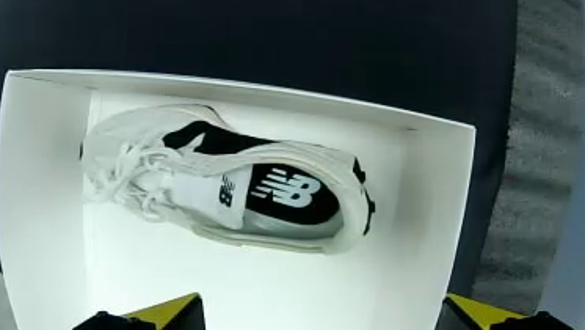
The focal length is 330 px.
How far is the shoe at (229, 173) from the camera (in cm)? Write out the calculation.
Real span ~ 8.7 cm
Endpoints: (210, 238), (241, 134)
Span in the image = sqrt((241 - 210)**2 + (238 - 134)**2) = 109 px
Distance from the camera = focal length * real span / span in the image = 330 * 8.7 / 109 = 26.3 cm
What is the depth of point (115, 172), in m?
0.248
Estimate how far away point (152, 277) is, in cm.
33.9
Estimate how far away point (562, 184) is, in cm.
34.5
